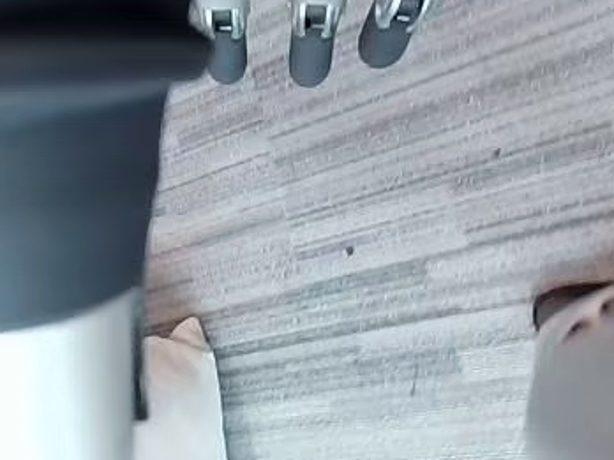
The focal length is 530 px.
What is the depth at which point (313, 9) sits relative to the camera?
0.15 meters

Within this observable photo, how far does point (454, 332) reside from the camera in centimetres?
58.4

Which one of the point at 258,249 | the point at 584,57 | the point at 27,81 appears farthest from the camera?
the point at 258,249

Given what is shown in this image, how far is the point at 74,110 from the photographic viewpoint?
4.3 cm

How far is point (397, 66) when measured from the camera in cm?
60.8

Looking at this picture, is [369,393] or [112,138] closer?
[112,138]

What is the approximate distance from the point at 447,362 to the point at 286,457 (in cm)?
21.4

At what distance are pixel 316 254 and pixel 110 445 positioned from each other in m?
0.57

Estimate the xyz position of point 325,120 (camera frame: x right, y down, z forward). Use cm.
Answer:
(2.1, -13.1, 63.3)

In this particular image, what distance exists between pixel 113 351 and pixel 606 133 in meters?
0.59

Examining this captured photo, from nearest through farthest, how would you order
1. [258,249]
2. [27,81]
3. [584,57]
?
1. [27,81]
2. [584,57]
3. [258,249]

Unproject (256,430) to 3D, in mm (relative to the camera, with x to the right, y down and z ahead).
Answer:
(-62, 237, 644)

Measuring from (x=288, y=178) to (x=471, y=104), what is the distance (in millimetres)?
215

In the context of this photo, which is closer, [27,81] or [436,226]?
[27,81]

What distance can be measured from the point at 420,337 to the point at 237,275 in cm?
22.2

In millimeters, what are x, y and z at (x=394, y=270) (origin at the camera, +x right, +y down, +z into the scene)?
(92, 43, 604)

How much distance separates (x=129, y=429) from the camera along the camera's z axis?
6.5 centimetres

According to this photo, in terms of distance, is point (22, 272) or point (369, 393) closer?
point (22, 272)

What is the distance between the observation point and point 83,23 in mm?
42

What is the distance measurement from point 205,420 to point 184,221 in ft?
0.80

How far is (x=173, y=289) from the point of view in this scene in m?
0.69

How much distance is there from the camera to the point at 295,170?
641 millimetres

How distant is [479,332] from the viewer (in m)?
0.58
